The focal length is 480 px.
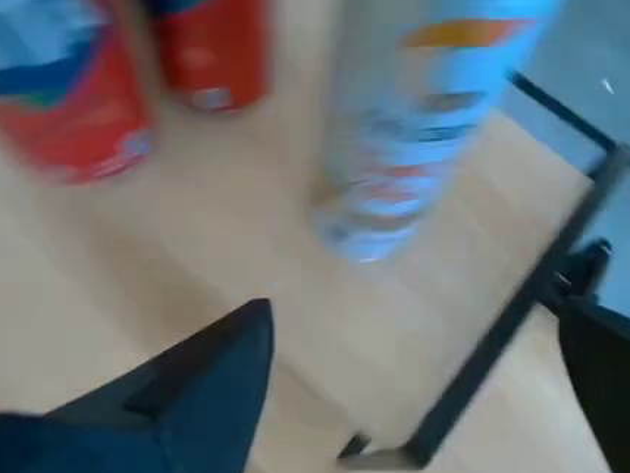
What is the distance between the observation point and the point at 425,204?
185 mm

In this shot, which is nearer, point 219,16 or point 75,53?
point 75,53

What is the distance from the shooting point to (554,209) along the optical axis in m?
0.252

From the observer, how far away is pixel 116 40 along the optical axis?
0.181 metres

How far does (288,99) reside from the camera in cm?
26.6

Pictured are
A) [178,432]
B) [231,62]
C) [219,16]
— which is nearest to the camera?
[178,432]

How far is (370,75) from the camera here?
4.95 inches

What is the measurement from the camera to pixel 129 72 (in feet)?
0.649

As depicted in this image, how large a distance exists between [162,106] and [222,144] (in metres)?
0.038

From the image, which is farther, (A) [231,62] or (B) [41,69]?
(A) [231,62]

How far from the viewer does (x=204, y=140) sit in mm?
251

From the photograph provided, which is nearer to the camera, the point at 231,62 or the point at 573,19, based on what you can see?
the point at 231,62

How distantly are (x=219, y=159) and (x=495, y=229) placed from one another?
0.480 feet

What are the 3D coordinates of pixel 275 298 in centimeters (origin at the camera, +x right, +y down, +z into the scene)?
(-1.7, 2.8, 21.8)

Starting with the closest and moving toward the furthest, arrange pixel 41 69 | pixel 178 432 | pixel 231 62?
pixel 178 432
pixel 41 69
pixel 231 62

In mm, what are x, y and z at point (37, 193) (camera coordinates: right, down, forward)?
(-211, -33, 393)

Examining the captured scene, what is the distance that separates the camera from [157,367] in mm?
76

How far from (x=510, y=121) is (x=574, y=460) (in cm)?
25.6

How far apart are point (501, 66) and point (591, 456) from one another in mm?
344

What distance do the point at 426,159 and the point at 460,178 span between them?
0.116 metres

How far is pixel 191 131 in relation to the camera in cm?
25.2

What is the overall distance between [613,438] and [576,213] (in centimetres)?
19.5

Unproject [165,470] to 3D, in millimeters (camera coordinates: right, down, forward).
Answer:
(-19, 31, 65)
